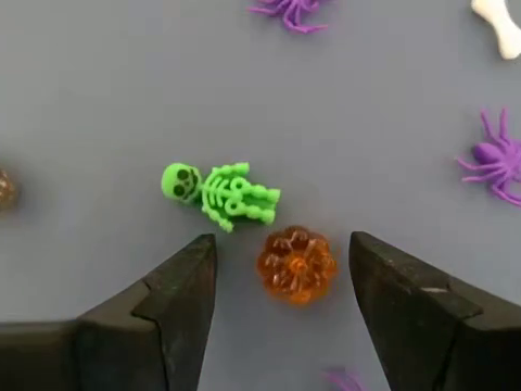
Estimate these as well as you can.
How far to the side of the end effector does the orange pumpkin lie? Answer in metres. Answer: Around 0.004 meters right.
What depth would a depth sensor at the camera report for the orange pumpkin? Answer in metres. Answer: It's roughly 0.103 meters from the lens.
